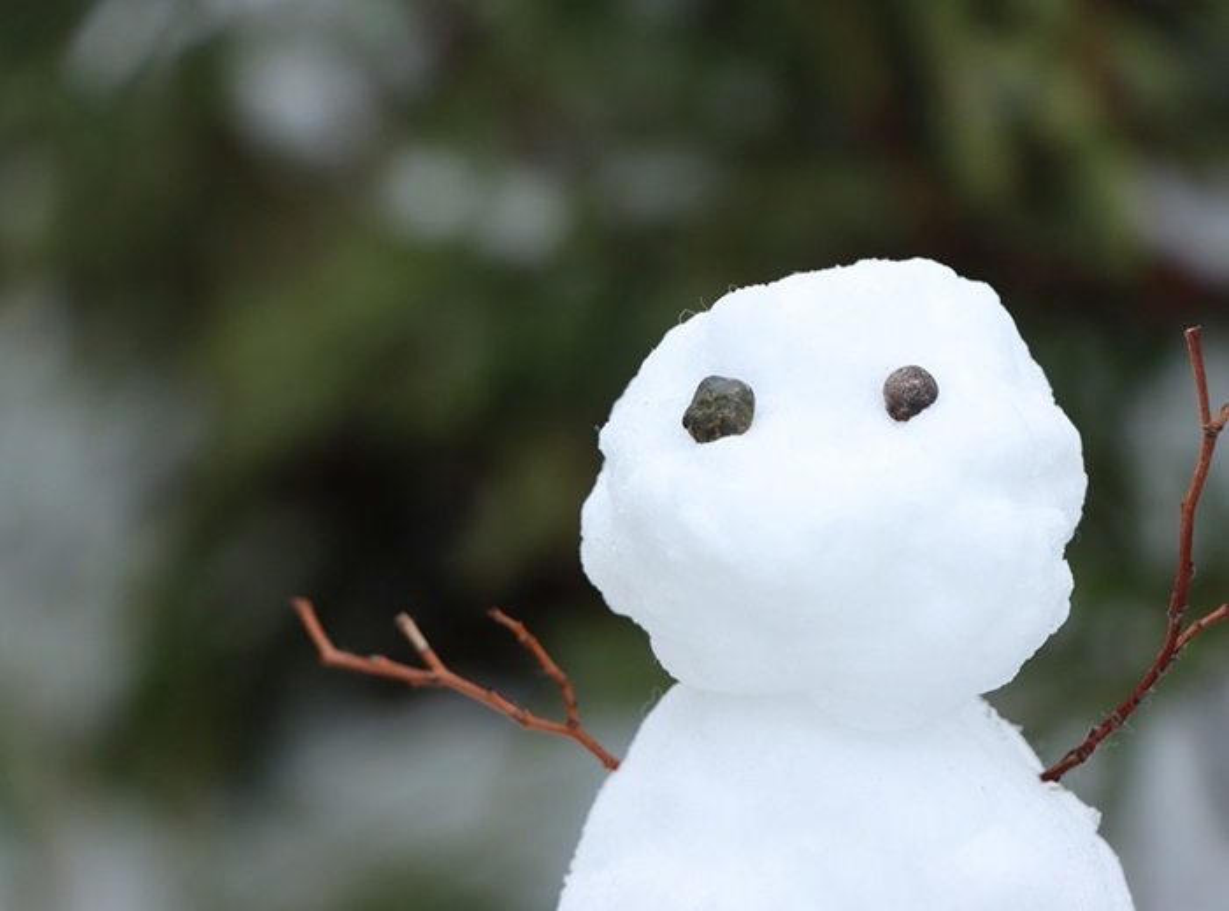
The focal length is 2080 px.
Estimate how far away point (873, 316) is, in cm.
50.8
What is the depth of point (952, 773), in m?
0.511
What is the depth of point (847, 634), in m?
0.497
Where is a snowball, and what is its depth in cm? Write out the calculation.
Location: (841, 499)
Edges: (585, 534), (1080, 467)
Apparent span = √((1080 - 585)² + (534 - 467)²) = 500 px
Real span ≈ 12.0 cm
Distance = focal length × real span / apparent span = 2080 × 12.0 / 500 = 49.9 cm
